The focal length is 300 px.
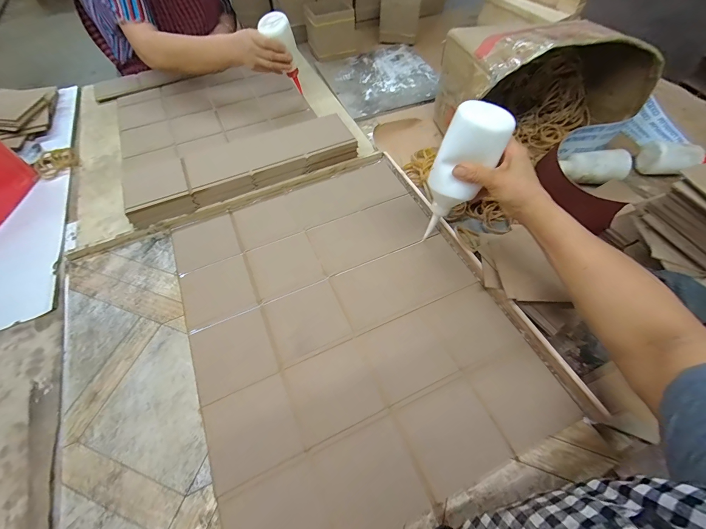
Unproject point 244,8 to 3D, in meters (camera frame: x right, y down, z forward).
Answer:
(-0.342, -0.810, 0.940)

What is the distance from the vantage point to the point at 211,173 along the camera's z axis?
1.824 feet

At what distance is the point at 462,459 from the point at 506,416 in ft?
0.249

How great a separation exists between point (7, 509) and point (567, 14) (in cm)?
135.5

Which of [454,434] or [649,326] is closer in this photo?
[649,326]

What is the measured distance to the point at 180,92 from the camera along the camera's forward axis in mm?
771

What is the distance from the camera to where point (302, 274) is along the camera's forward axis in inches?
19.16

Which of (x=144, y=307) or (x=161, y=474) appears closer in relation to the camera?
(x=161, y=474)

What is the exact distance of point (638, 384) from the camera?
0.302 m

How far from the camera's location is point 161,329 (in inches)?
17.56

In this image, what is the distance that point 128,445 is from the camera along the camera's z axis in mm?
366

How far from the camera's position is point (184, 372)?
16.20 inches

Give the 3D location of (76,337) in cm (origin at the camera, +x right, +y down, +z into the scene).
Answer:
(-41.5, 11.0, 44.7)

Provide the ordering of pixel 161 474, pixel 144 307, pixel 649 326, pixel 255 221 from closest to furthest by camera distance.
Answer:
pixel 649 326 < pixel 161 474 < pixel 144 307 < pixel 255 221

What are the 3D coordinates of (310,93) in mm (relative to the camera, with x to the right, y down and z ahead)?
(-111, -446, 774)

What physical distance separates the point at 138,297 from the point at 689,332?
27.28 inches

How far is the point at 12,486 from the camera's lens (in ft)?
1.153

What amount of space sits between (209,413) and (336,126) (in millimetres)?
566

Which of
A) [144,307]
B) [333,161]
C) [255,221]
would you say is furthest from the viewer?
[333,161]

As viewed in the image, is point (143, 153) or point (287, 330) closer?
point (287, 330)

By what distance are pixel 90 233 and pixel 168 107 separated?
0.390 m

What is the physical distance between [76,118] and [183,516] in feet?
2.927

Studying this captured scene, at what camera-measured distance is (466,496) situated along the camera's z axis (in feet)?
1.085
